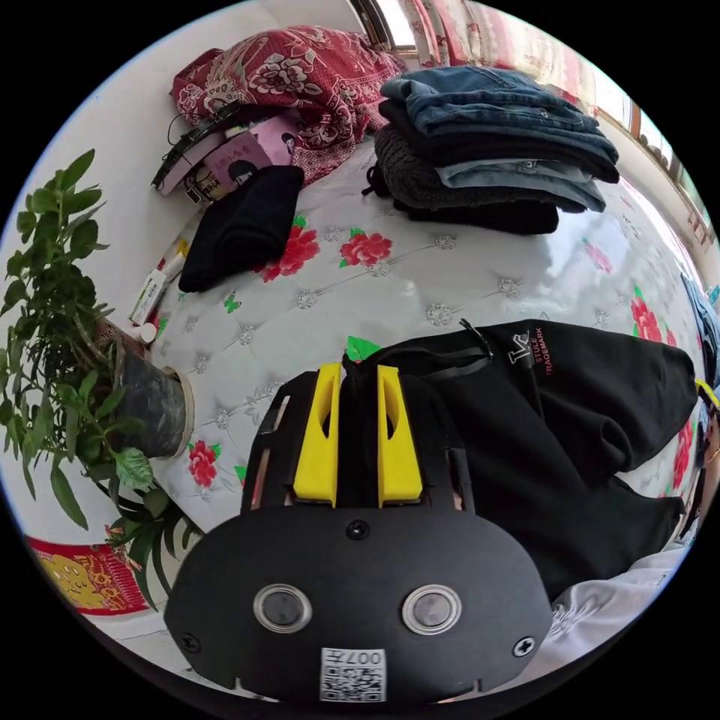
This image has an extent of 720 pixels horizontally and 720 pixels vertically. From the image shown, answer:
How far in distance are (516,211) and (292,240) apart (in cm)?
44.3

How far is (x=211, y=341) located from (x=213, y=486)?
0.284 meters

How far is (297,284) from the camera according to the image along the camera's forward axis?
14.04 inches

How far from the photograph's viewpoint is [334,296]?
1.094 feet

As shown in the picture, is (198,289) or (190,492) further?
(198,289)

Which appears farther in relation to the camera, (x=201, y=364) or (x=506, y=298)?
(x=201, y=364)

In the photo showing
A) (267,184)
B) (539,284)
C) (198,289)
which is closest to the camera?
(539,284)

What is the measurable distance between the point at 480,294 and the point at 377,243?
19.9 centimetres

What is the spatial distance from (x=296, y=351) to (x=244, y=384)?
0.112m

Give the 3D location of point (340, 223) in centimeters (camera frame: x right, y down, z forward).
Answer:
(-4.2, -29.6, 38.0)

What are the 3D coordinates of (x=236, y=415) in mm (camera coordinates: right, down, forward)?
(-211, 84, 318)

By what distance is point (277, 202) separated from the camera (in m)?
0.351

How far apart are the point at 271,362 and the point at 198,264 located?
343mm

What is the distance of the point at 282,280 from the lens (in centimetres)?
36.8

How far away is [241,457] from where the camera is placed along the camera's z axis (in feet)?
0.973

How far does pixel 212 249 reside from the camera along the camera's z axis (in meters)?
0.377

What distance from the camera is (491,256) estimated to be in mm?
299

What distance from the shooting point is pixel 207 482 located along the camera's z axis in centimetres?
29.4

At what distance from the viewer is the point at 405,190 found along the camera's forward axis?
10.03 inches

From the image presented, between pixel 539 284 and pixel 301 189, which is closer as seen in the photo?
pixel 539 284

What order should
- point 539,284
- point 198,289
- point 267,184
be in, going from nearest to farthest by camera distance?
point 539,284 < point 267,184 < point 198,289

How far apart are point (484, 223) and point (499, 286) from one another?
0.139m

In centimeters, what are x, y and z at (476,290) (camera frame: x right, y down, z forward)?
(18.0, -11.8, 29.1)
